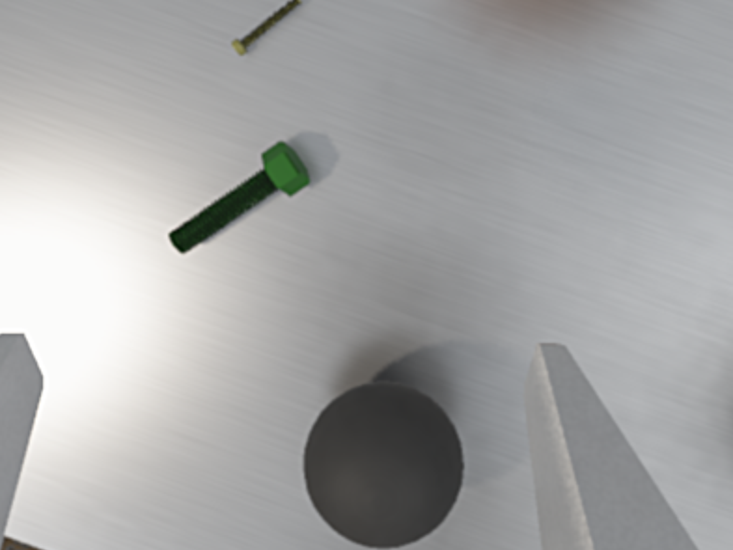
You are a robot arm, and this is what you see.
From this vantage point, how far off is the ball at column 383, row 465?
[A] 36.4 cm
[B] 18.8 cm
[B]
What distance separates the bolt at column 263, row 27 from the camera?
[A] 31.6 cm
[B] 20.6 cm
[B]
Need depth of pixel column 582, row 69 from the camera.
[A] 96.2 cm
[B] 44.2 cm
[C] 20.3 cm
[C]
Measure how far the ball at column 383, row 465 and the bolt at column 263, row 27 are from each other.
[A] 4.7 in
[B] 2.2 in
[A]
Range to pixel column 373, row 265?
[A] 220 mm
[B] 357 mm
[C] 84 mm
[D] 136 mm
[A]
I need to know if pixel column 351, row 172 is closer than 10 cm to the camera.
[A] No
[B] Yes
[A]
